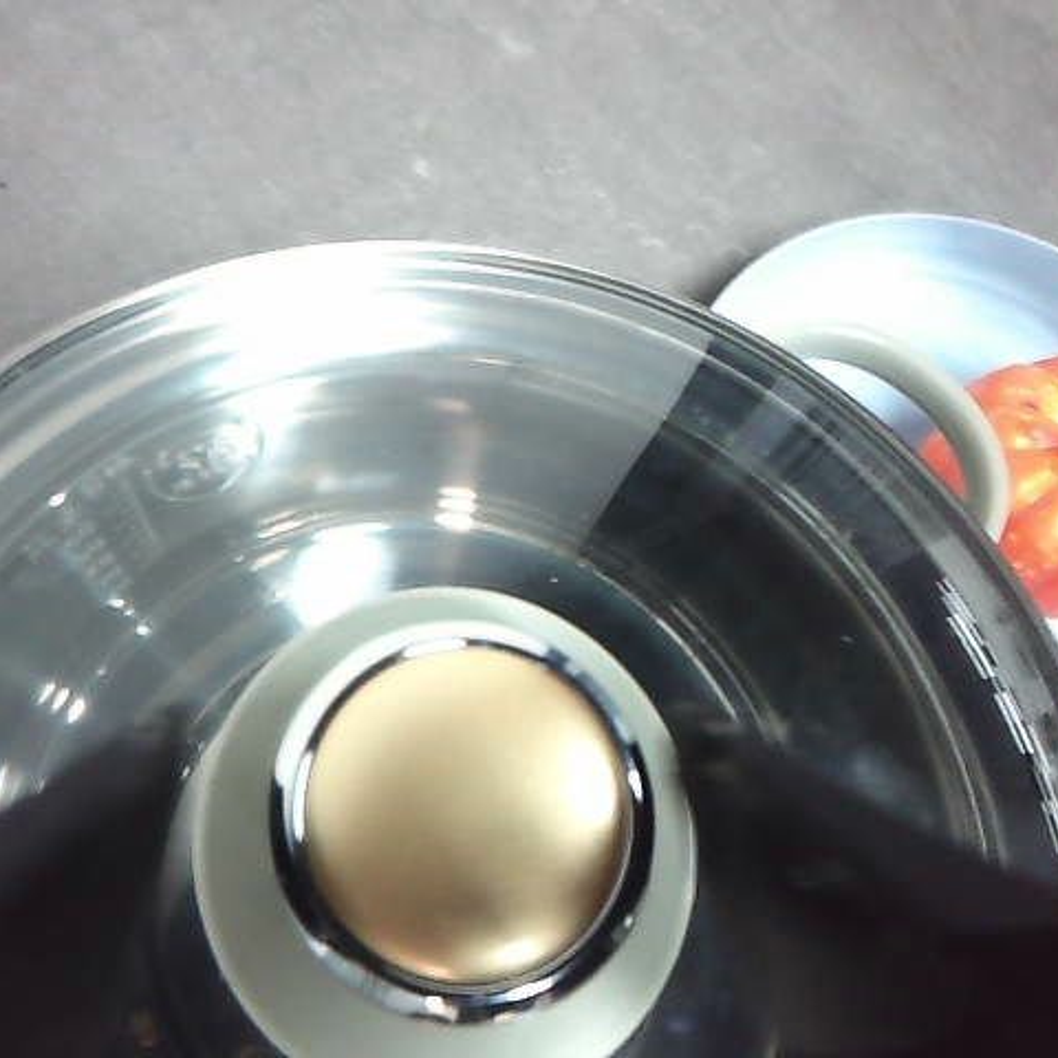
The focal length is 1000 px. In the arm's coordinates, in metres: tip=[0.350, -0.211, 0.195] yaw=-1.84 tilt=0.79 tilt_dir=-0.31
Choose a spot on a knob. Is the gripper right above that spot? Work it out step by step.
Knob: at (472, 816)
Spot straight below the gripper: (432, 732)
Offset right in the image ~ 0.004 m
Offset up in the image ~ -0.013 m
Image right, in the arm's axes = (cos(yaw), sin(yaw)) = (cos(-1.84), sin(-1.84)) = (-0.266, -0.964)
Image up, in the arm's axes = (-sin(yaw), cos(yaw)) = (0.964, -0.266)
Move = offset right * image right + offset up * image up = 0.004 * (-0.266, -0.964) + (-0.013) * (0.964, -0.266) = (-0.014, 0.000) m
Goal = tip + move = (0.350, -0.211) + (-0.014, 0.000) = (0.336, -0.211) m
Distance to move = sqrt((-0.014)**2 + 0.000**2) = 0.014 m
Lined up (within 0.02 m)? 0.014 < 0.02, so yes
